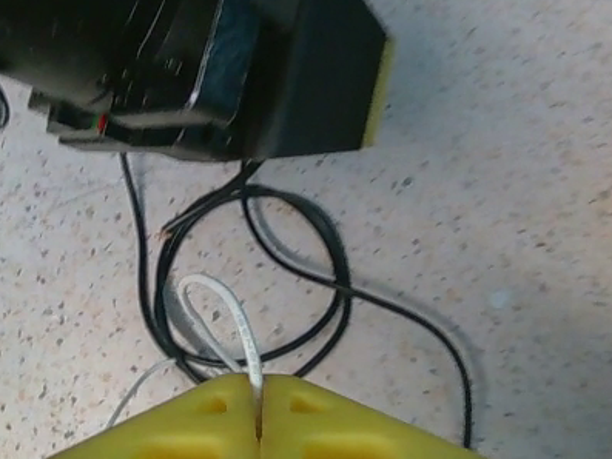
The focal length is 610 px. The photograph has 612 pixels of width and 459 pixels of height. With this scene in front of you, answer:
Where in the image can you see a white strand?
(239, 322)

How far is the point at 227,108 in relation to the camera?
108 millimetres

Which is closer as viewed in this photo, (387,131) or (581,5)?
(387,131)

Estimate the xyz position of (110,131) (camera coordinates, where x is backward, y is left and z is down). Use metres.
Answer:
(-0.146, 0.049, -0.024)

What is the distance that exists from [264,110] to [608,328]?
7.12 inches

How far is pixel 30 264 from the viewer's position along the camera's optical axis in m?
0.265

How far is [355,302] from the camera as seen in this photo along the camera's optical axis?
258 mm

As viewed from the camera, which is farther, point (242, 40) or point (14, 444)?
point (14, 444)

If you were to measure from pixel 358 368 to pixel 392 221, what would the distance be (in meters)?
0.066

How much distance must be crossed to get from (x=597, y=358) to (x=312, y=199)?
130mm

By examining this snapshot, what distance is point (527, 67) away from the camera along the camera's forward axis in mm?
304

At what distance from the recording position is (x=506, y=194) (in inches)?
10.89

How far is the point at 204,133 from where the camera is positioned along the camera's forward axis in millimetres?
141

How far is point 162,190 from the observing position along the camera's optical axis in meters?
0.279

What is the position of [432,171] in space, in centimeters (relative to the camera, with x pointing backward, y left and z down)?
(-28.2, -5.7, -2.7)

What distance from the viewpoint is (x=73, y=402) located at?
0.242 meters

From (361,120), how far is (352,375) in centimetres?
11.8

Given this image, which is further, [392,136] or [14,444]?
[392,136]
